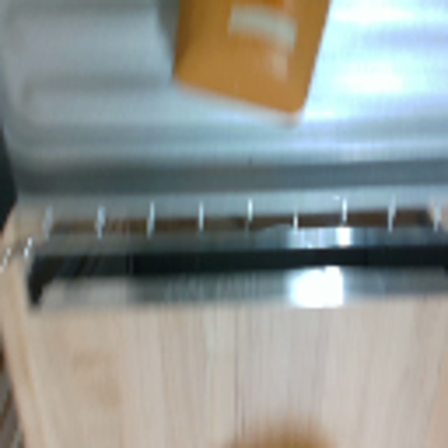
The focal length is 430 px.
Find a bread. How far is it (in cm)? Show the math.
Pixel: (246, 50)
Endpoints: (178, 48), (314, 58)
Apparent size = √((314 - 178)² + (58 - 48)²) = 136 px
Actual size ≈ 4.4 cm
Depth = focal length · actual size / apparent size = 430 · 4.4 / 136 = 13.9 cm
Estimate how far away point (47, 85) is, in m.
0.17
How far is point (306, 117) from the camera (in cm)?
17.8
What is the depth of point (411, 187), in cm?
17.7
